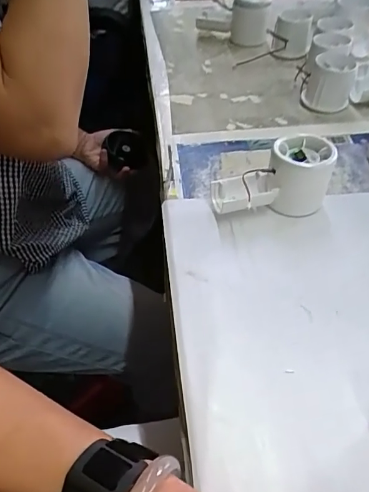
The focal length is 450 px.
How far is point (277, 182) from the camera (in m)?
0.401
